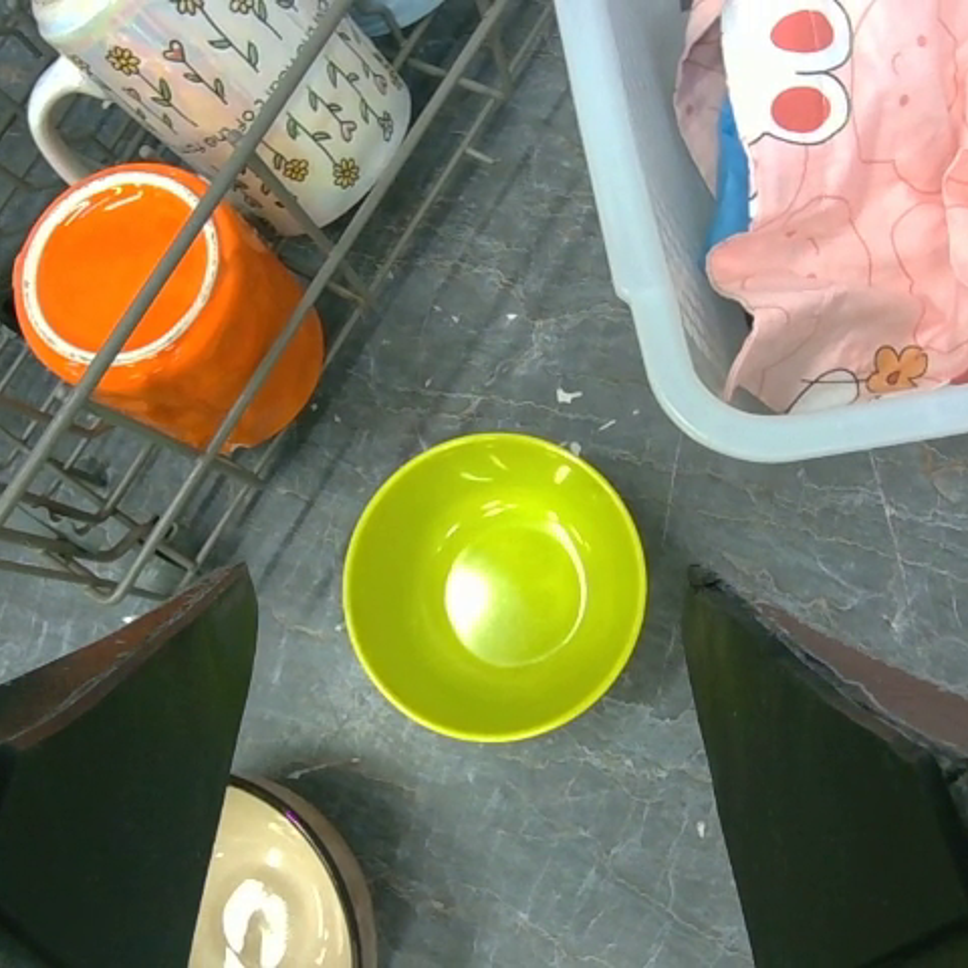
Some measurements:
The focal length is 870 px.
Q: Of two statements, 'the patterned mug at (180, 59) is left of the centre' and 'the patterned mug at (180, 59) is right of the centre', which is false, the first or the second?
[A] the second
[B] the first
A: [A]
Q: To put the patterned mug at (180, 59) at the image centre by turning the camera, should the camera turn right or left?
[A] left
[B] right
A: [A]
